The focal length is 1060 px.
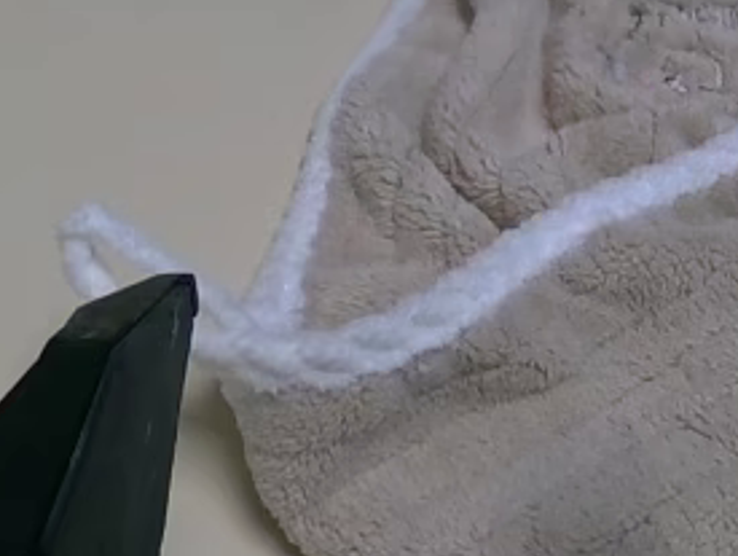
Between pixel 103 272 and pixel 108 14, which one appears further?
pixel 108 14

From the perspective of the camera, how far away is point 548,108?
270mm

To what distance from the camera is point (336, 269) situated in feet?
0.759

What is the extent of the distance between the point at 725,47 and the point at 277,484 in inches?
7.39

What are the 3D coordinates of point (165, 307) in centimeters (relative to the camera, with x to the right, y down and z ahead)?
(-2.1, 0.3, 11.1)

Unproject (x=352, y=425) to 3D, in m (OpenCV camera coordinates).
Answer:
(-0.003, 0.028, 0.200)

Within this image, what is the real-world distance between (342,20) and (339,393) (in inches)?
5.53

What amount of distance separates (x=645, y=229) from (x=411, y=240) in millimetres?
53

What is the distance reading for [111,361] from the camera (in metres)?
0.095

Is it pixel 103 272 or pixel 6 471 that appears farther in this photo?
pixel 103 272

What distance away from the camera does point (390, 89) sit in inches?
10.80

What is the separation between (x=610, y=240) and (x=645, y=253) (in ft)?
0.036

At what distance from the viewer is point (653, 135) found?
269 mm

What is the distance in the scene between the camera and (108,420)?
92mm

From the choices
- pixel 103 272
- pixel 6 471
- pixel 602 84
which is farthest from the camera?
pixel 602 84

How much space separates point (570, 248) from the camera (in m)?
0.228

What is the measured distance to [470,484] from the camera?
0.200 metres

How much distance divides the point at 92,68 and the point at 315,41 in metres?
0.062

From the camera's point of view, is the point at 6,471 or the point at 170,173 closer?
the point at 6,471

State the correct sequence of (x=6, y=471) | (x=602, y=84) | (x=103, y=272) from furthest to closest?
(x=602, y=84)
(x=103, y=272)
(x=6, y=471)

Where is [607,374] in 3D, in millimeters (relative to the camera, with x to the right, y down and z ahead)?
(49, 20, 218)

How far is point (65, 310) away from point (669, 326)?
0.129m

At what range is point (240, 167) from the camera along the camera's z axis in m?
0.258
